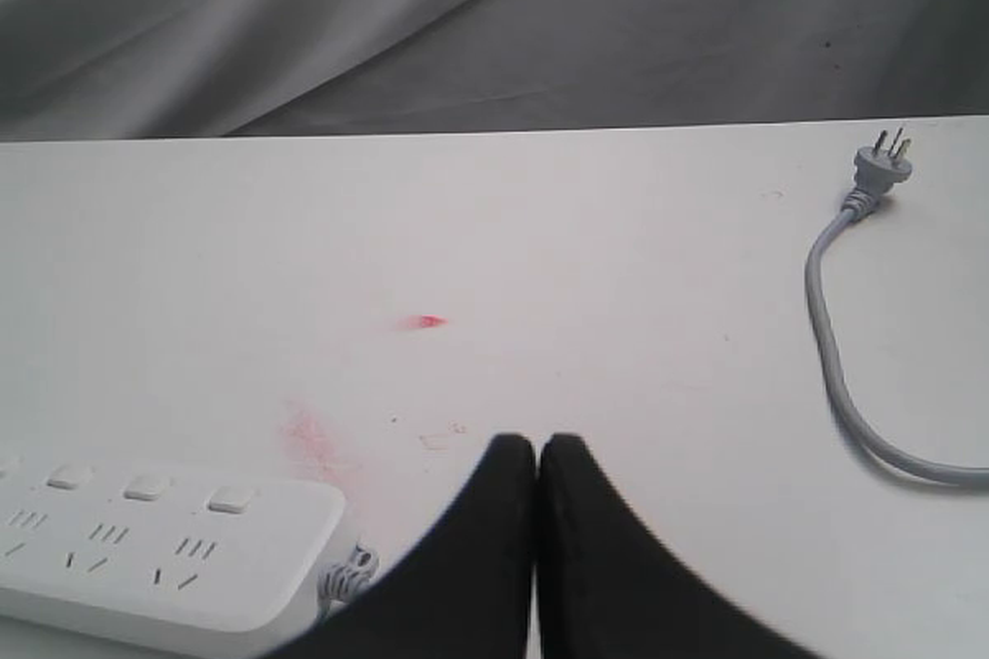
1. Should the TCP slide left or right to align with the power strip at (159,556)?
left
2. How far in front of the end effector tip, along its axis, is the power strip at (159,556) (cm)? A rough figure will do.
16 centimetres
